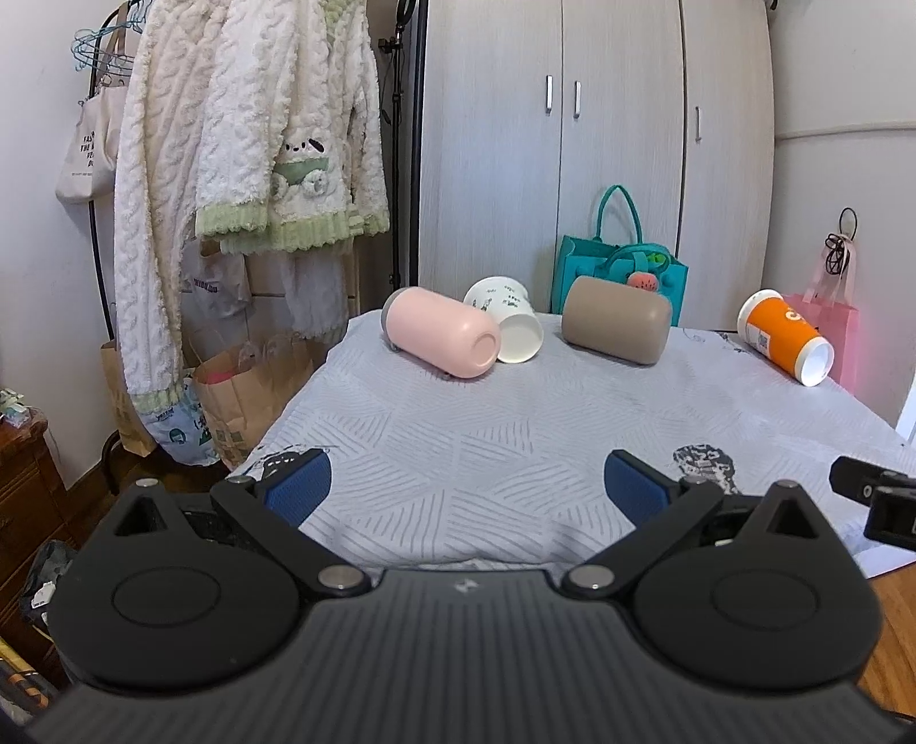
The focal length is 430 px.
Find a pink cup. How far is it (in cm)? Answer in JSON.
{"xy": [450, 334], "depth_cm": 35.3}
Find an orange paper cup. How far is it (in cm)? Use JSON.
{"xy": [771, 327], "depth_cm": 44.0}
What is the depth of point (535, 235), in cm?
103.6
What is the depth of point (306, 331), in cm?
105.5
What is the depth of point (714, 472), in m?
0.253
